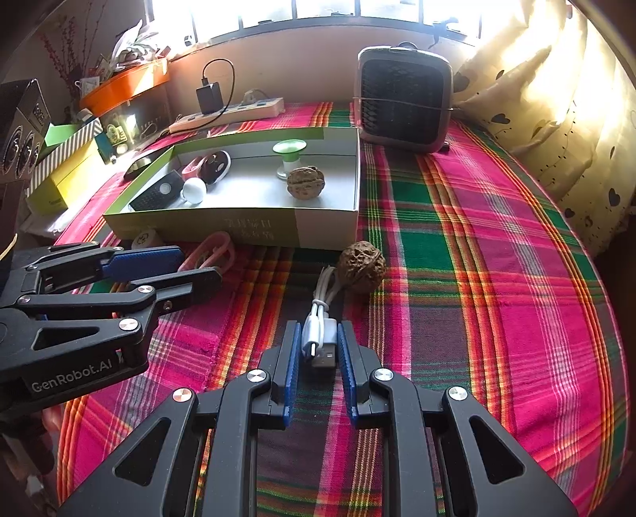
Which would a lidar pulse from the camera bounce back from later: the power strip seen at (268,108) or the walnut seen at (361,263)?
the power strip

A rope from the camera is just long enough to reach the power strip seen at (268,108). Would it reach the walnut seen at (361,263) too?
yes

